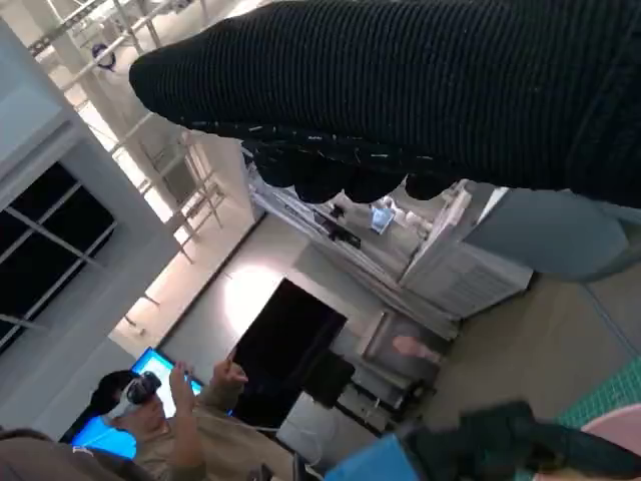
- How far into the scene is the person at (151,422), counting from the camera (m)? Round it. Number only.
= 1.2
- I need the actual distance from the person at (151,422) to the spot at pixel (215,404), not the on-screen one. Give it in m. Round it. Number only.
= 0.2
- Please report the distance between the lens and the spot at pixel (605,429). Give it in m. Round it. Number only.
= 0.3
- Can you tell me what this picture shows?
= It is a tilted view of an indoor workspace, with a large ribbed shape close to the camera, someone raising their hands at the lower left, and screens and equipment in the background.
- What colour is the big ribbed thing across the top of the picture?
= Black
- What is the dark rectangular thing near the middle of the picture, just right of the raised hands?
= It looks like a large display screen that is dark.
